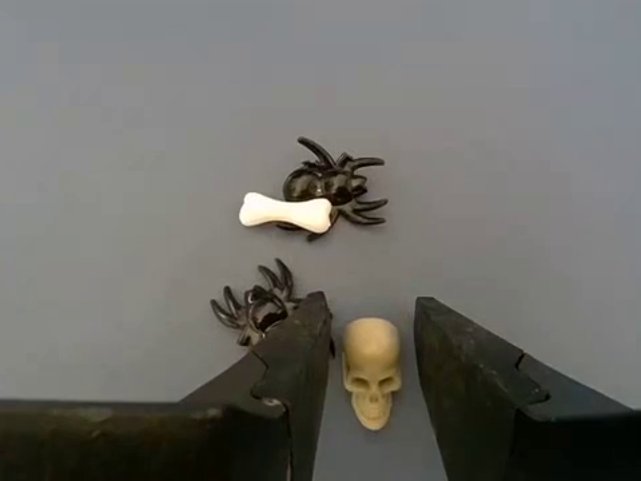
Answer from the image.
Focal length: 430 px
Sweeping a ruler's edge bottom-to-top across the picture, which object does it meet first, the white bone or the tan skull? the tan skull
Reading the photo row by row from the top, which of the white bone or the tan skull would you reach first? the white bone
